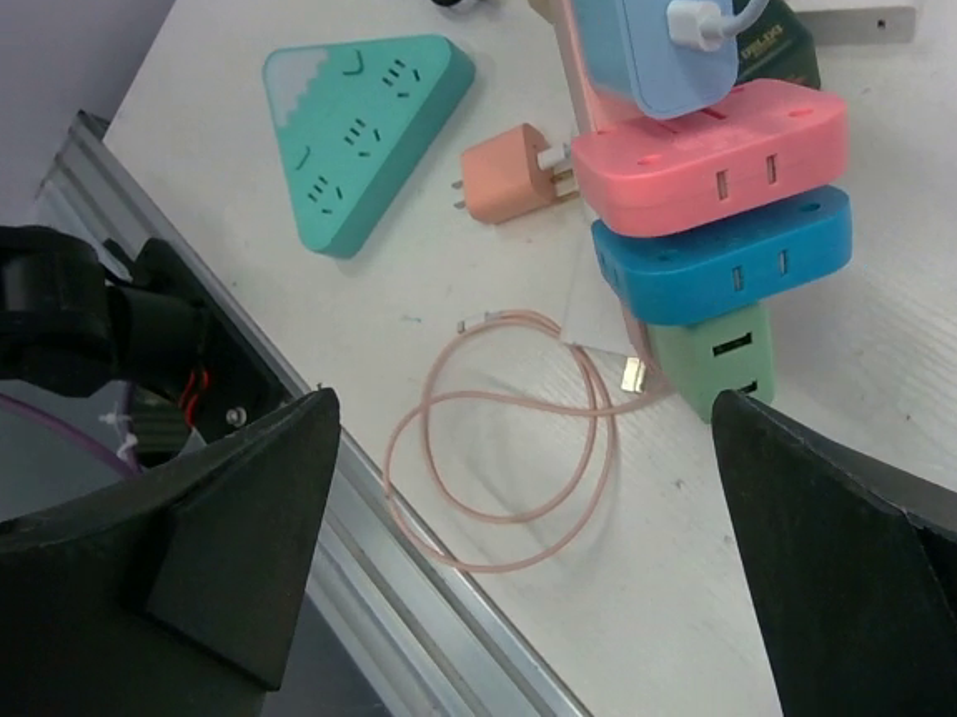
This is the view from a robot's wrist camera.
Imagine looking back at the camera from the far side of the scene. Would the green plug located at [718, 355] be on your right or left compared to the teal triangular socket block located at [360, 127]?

left

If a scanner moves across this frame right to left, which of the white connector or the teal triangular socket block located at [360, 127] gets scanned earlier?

the white connector

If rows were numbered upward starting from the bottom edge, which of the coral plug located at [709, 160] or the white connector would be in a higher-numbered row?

the white connector

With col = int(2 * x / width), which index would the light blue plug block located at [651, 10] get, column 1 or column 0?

column 1

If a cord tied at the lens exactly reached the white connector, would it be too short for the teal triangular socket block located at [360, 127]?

yes

